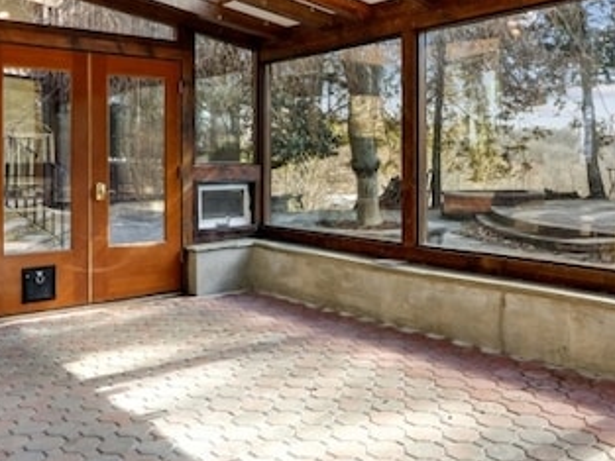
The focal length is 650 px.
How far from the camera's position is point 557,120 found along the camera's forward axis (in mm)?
4412

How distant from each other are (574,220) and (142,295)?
4.01 metres

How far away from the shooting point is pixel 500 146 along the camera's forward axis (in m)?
4.82

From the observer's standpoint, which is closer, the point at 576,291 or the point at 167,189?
the point at 576,291

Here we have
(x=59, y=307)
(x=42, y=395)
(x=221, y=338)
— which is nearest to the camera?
(x=42, y=395)

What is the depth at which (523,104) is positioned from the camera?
4.63 metres

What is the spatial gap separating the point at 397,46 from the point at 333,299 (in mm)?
2270

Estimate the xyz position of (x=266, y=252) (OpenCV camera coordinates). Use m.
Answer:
(-0.39, 0.20, 6.58)

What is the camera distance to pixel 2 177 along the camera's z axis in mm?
5629

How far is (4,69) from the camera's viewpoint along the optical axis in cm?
557

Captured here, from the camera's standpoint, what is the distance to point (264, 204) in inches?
276

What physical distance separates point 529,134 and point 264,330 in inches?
98.5

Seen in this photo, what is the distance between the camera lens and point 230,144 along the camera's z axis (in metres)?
6.80

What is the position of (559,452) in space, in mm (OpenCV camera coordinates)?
(1126, 983, 2909)

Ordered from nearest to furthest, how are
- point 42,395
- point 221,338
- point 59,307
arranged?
point 42,395 < point 221,338 < point 59,307

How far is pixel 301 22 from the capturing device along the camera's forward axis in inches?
229

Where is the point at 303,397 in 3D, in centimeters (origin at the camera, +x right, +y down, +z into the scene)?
(-1, 91, 372)

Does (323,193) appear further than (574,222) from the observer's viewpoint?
Yes

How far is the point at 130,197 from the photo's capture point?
6.26 metres

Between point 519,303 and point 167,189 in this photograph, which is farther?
point 167,189

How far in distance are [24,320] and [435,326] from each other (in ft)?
11.0

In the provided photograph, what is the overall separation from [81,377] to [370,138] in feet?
10.2

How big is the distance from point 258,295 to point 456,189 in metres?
2.37
